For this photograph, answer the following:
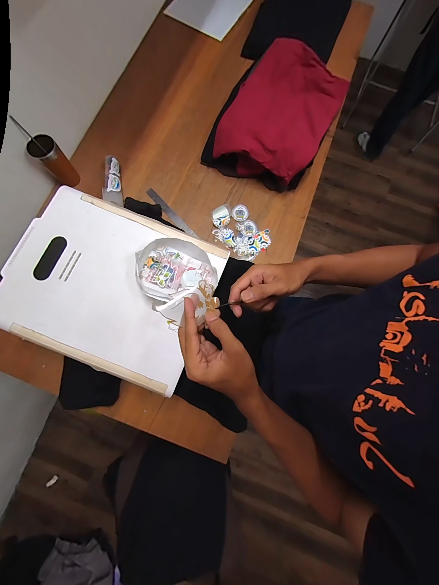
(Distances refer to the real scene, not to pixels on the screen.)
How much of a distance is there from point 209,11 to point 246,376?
146.3cm

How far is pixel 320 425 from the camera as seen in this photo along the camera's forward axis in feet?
1.01

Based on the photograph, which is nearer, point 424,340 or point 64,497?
point 424,340

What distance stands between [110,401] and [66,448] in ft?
3.80

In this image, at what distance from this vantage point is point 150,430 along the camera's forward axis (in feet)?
2.10

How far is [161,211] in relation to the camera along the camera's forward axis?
77.0cm

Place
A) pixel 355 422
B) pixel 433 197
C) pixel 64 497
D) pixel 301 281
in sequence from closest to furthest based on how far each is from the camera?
pixel 355 422
pixel 301 281
pixel 64 497
pixel 433 197

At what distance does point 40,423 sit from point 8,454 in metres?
0.18

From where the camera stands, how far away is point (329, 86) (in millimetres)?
817

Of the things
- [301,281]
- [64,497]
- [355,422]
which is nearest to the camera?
[355,422]

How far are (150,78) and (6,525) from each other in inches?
97.26

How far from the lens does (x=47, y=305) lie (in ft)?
1.77

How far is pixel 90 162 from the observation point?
79.4 centimetres

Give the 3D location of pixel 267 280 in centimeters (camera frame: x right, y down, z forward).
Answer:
(7.4, -1.9, 33.9)

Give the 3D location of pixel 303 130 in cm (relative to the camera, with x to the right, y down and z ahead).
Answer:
(29.1, -56.3, 75.8)

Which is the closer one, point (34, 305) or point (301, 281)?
point (301, 281)

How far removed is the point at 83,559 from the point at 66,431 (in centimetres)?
66.2

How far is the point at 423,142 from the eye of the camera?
6.157 feet

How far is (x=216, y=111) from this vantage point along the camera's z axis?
84.5 centimetres

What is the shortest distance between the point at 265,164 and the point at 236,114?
0.22 m

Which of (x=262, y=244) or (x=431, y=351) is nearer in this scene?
(x=431, y=351)

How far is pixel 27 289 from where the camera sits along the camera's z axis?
0.54m

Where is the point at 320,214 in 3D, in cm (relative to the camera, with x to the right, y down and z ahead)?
(76.4, -59.6, 165.9)
